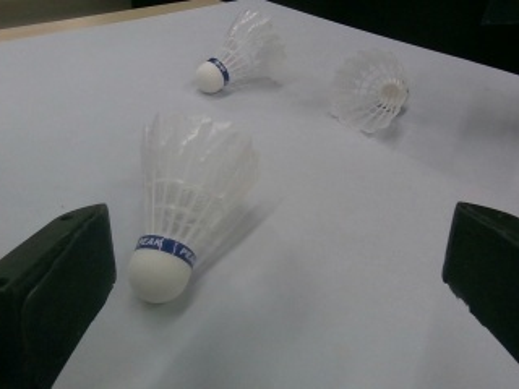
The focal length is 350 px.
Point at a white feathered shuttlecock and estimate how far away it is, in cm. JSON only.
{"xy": [359, 104], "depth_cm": 31.8}
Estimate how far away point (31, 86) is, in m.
0.281
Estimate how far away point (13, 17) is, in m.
1.121
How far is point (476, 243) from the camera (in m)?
0.080
